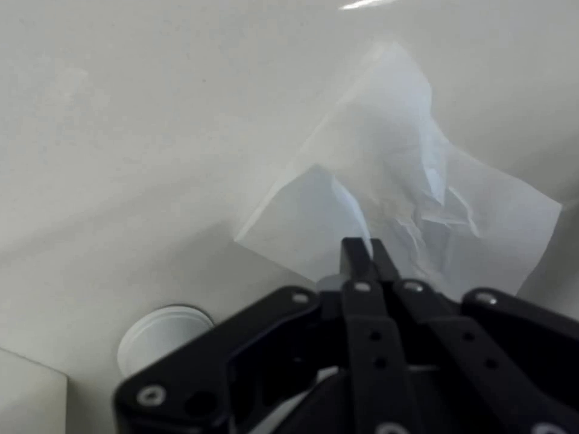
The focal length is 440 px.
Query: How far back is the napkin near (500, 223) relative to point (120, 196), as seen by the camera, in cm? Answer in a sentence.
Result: The front-to-back separation from point (120, 196) back to the napkin near (500, 223) is 9.1 centimetres.
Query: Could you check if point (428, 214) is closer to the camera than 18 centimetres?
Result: no
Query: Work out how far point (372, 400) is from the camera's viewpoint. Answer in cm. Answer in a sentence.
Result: Point (372, 400) lies at roughly 7.6 centimetres from the camera.
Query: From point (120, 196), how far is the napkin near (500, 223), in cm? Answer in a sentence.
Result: The distance from point (120, 196) to the napkin near (500, 223) is 23.0 centimetres.
